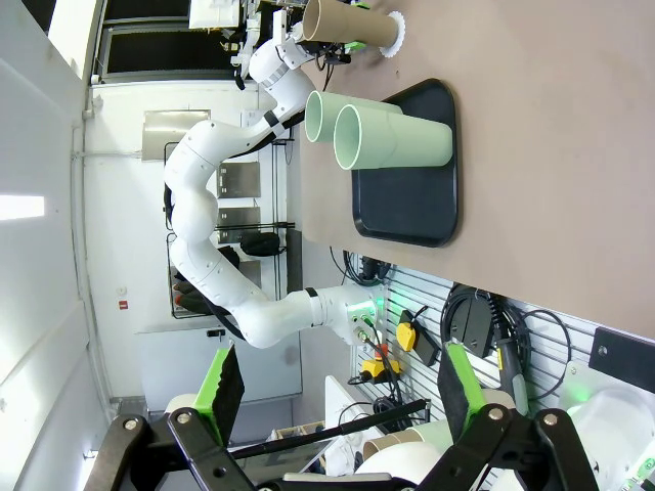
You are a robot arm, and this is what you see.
Measure the lacy white coaster at pixel 398,34 to the spot at pixel 452,184, straight line. [mm] approx. 324 millimeters
Check if the spot at pixel 559,331 is closer to camera than the lacy white coaster at pixel 398,34. yes
Compared with the spot at pixel 128,338, is the spot at pixel 452,184 closer to the camera? yes
Distance from camera: which is greater, the spot at pixel 110,181 or the spot at pixel 349,439? the spot at pixel 110,181
How far does the camera sit from the spot at pixel 29,285 in mm? approx. 2440 millimeters
What is the distance between the camera and the spot at pixel 530,333 in mm? approx. 563 millimeters
